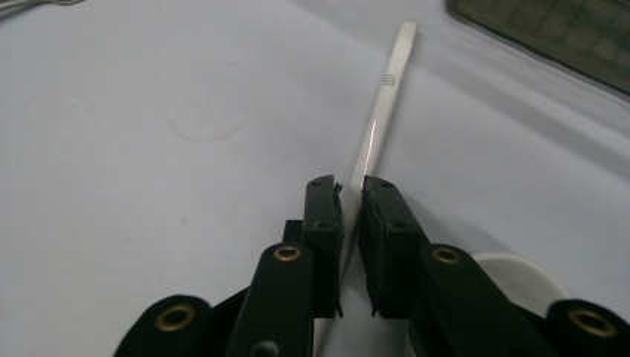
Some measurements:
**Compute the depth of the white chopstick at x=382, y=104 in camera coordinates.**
12.7 centimetres

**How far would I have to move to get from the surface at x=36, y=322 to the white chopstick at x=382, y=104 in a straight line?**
14.3 centimetres

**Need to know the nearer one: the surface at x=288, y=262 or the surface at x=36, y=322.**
The surface at x=288, y=262

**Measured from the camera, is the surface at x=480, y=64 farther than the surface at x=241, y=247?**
Yes

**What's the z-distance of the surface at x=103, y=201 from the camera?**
12.1 centimetres

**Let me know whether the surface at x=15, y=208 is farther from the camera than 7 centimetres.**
Yes

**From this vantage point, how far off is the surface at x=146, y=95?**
13.7 centimetres

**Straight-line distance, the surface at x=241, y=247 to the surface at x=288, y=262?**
5.2 centimetres

